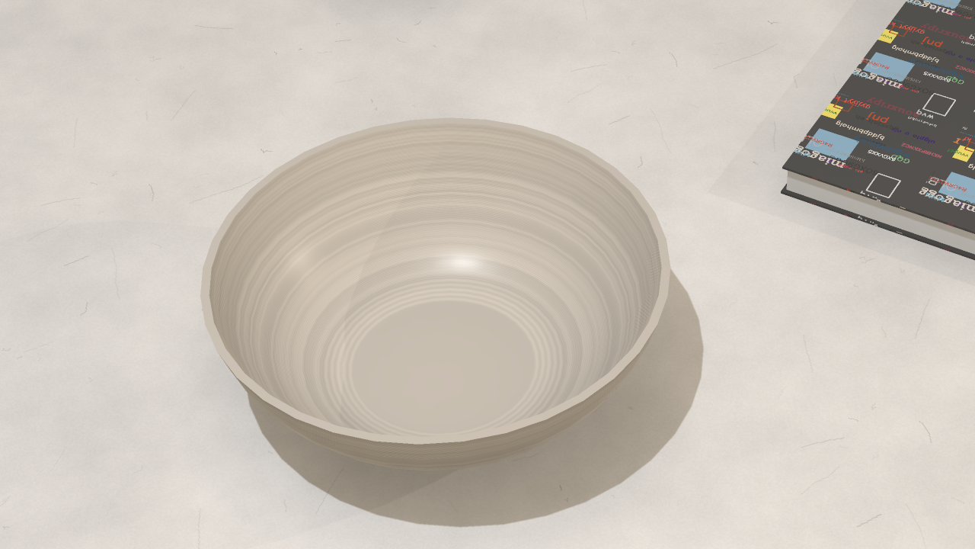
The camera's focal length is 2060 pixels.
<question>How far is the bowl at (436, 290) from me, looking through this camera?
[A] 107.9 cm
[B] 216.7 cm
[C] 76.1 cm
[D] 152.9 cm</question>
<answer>[C]</answer>
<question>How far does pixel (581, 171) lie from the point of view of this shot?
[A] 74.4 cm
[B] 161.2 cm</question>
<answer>[A]</answer>
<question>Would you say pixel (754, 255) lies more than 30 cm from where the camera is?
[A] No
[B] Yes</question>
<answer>[B]</answer>
